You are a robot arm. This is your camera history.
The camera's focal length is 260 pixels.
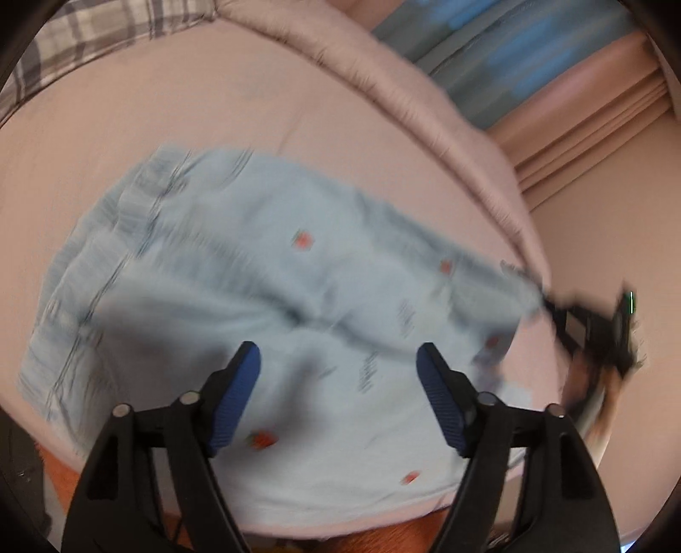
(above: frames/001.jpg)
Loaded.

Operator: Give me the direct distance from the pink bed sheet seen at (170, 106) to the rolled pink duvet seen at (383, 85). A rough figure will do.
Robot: 501 millimeters.
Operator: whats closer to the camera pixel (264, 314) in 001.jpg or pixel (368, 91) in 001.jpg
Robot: Pixel (264, 314) in 001.jpg.
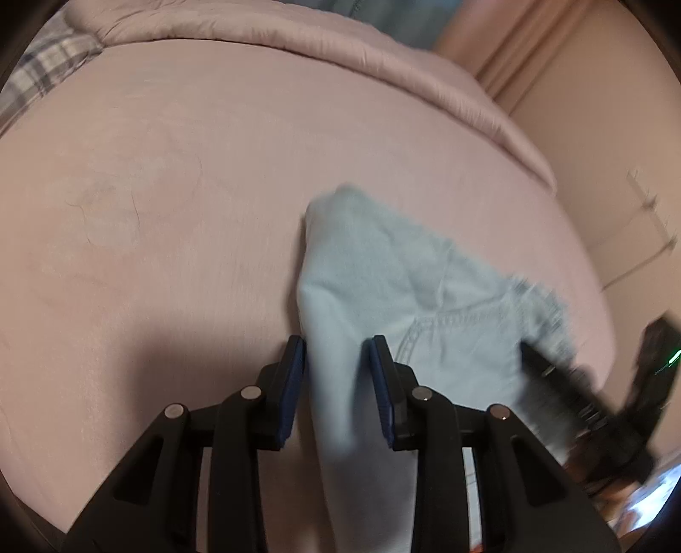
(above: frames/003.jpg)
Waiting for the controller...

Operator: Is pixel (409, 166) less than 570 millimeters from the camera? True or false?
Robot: True.
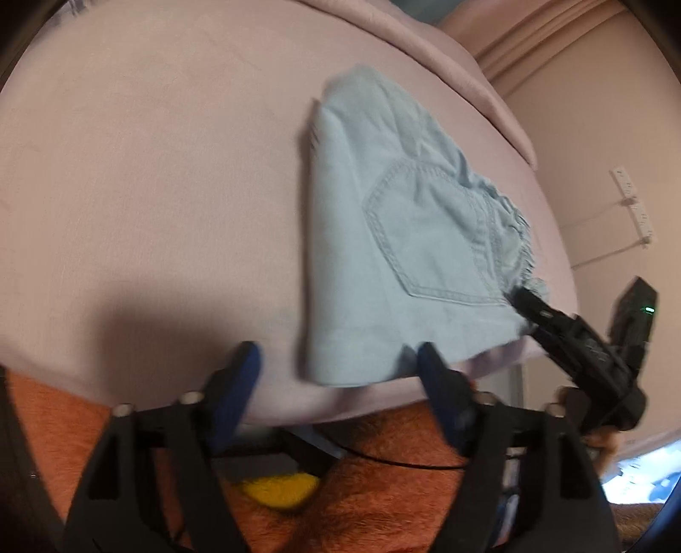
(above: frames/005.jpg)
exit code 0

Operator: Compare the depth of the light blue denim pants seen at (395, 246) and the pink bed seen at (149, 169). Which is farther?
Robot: The light blue denim pants.
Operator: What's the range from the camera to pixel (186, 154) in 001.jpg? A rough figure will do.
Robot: 186 millimeters.
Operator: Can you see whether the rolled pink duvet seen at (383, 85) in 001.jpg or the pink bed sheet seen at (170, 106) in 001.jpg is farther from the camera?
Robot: The rolled pink duvet.
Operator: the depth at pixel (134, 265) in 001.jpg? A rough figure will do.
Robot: 129 millimeters.
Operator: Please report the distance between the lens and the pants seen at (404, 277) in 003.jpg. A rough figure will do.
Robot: 148 millimeters.
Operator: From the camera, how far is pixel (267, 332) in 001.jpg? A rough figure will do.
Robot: 172 millimeters.
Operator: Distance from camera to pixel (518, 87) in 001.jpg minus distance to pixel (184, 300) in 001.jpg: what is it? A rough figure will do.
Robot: 717 millimeters.
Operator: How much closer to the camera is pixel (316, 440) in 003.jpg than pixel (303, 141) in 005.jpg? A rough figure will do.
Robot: 57 millimeters.
